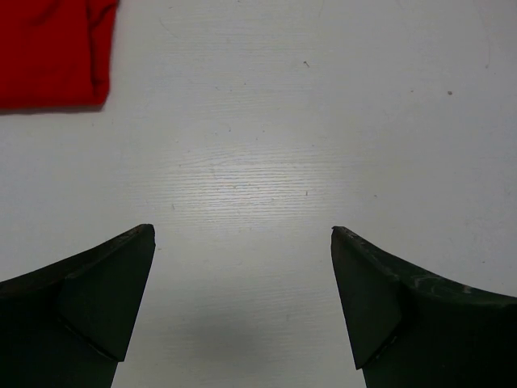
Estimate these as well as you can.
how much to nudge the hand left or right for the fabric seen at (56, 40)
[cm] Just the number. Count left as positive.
22.2

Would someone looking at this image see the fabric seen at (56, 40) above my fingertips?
yes

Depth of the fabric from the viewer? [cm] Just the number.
36.1

